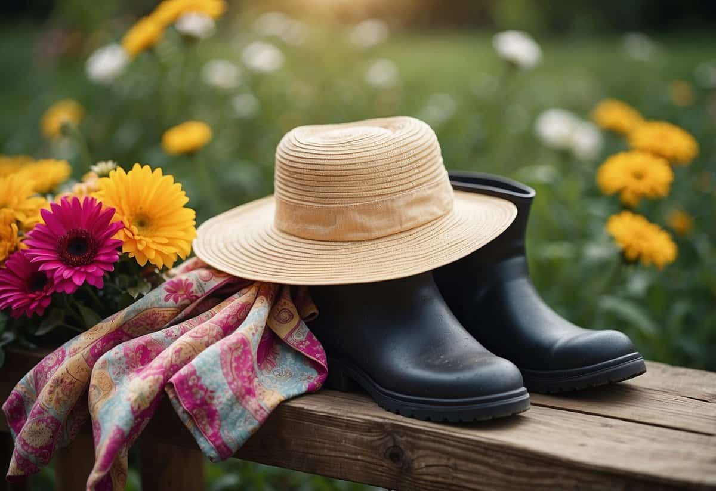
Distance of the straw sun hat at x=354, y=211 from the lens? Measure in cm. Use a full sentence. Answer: The straw sun hat at x=354, y=211 is at a depth of 130 cm.
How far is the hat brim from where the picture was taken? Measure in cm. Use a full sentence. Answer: Measured from the camera, the hat brim is 129 cm away.
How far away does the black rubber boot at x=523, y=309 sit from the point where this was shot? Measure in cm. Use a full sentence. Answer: The camera sees the black rubber boot at x=523, y=309 at a depth of 132 cm.
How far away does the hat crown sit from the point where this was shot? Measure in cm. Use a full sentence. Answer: From the look of it, the hat crown is 129 cm from the camera.
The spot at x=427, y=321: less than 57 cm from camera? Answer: nope
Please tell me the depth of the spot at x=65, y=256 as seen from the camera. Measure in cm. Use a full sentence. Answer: Looking through the camera, the spot at x=65, y=256 is about 132 cm away.
